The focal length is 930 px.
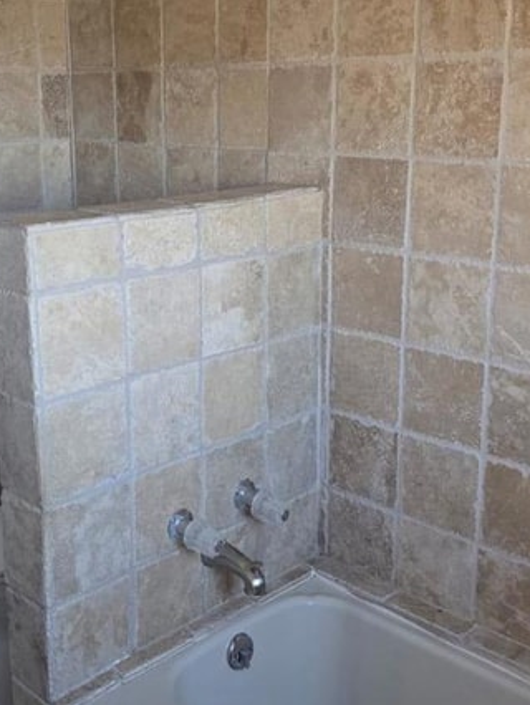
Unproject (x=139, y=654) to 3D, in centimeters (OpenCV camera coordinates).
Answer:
(-25, 59, 184)

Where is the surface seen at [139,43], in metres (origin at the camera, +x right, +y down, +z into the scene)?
(-0.31, -0.78, 2.29)

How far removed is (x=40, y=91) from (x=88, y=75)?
141mm

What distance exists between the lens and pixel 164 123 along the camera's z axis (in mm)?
2282

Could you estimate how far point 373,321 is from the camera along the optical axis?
2001 millimetres

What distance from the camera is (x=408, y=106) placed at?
183 centimetres

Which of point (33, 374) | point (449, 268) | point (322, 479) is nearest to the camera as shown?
point (33, 374)

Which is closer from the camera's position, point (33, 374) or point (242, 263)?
point (33, 374)

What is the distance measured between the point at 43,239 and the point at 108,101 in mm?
1042

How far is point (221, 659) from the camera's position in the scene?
1.91 meters

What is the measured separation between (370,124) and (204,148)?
0.47 meters

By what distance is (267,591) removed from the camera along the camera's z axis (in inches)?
81.4

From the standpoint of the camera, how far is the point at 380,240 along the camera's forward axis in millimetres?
1943

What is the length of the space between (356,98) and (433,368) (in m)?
0.57

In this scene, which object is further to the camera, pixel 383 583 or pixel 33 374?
pixel 383 583

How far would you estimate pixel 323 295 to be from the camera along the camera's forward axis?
6.77 ft

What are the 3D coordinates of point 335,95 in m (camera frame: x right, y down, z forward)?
(0.15, -0.54, 1.93)

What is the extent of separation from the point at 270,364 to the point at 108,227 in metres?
0.55

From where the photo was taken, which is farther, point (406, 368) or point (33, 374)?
point (406, 368)

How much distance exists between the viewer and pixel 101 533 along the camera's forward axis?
5.67ft

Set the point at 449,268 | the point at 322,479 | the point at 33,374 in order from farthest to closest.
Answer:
the point at 322,479 > the point at 449,268 > the point at 33,374

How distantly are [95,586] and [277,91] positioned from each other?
3.61 ft

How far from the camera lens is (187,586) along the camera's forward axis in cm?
193
